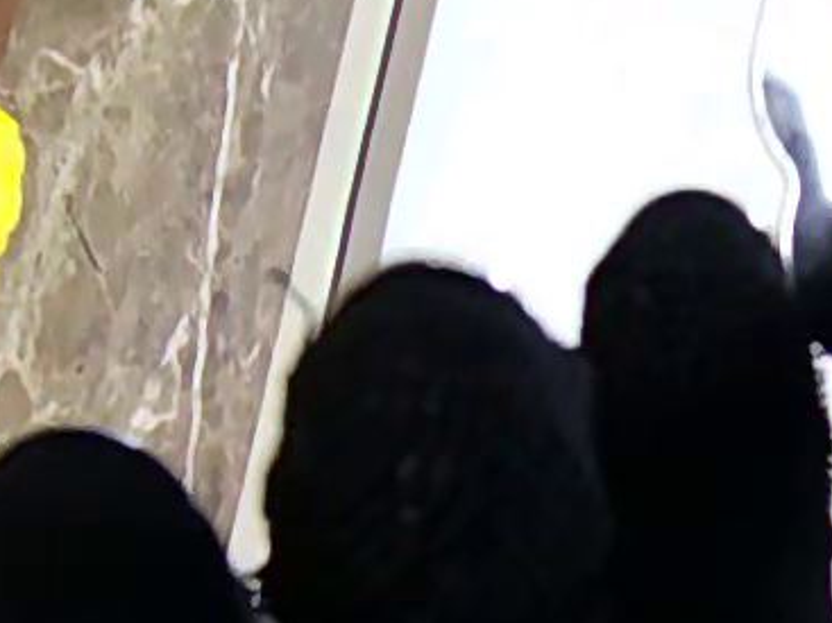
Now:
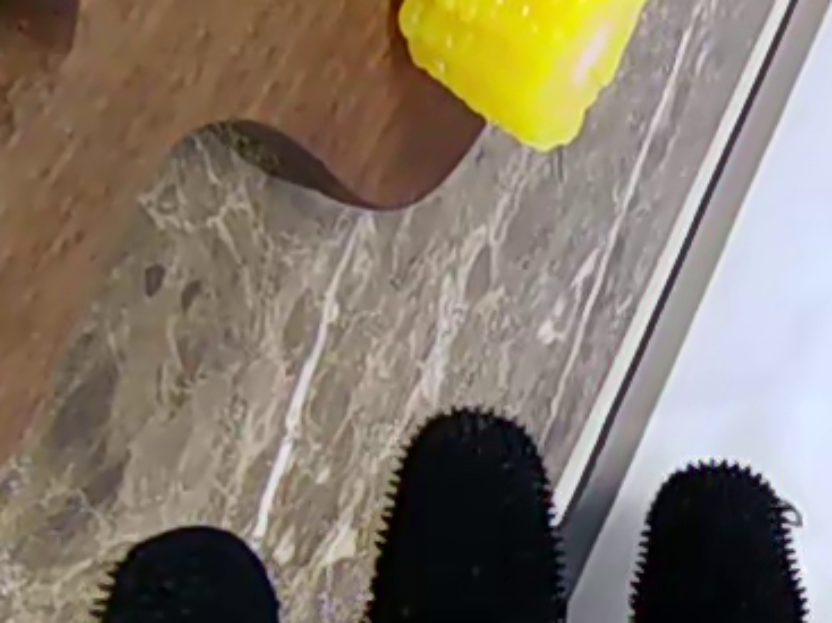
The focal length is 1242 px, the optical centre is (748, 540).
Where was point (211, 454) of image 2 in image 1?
out of view
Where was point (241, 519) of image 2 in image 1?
out of view
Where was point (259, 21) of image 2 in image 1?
out of view
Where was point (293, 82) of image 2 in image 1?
out of view
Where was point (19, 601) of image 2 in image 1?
out of view
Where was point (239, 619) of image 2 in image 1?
on the gripper
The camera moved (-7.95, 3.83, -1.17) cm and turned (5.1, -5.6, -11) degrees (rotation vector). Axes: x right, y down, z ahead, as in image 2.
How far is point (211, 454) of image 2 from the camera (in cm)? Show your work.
In image 1: out of view, so can't triangulate
Depth by eye ~ 27.8 cm
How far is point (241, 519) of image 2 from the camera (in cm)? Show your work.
In image 1: out of view, so can't triangulate
Depth by eye ~ 30.2 cm
